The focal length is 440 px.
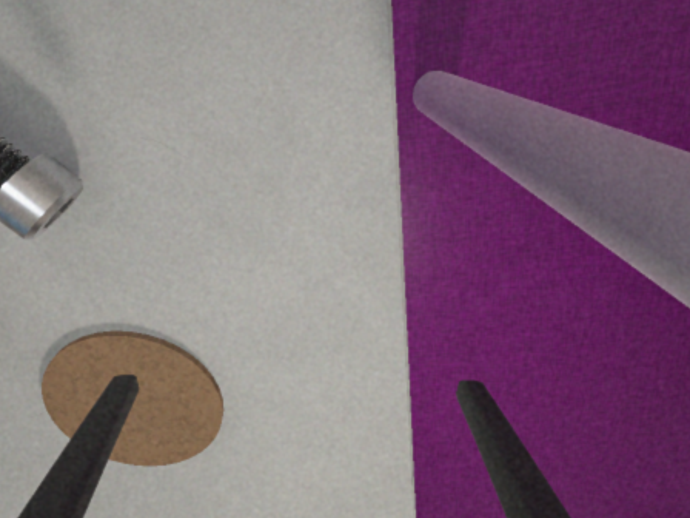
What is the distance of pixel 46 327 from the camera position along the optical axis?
0.654 feet

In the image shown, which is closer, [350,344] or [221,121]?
[221,121]

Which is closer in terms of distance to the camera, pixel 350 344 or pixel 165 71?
pixel 165 71

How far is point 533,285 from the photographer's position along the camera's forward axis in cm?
124.4

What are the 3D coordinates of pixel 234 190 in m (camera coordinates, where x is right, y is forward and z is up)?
(-0.046, 0.176, 0.028)

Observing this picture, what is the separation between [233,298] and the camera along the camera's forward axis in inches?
7.89

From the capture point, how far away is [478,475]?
161.3 centimetres

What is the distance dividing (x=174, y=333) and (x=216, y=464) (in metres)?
0.099

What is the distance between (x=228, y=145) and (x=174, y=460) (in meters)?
0.188

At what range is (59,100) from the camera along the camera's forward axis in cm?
15.3

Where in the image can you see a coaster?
[162, 406]

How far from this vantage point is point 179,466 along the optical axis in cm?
25.3

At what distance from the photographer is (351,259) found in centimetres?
19.6

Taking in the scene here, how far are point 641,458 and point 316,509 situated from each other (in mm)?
1759

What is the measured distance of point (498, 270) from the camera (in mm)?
1211

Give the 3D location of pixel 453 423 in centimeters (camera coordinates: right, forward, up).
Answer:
(34.7, 147.7, -53.7)

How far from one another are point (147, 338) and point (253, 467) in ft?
0.363
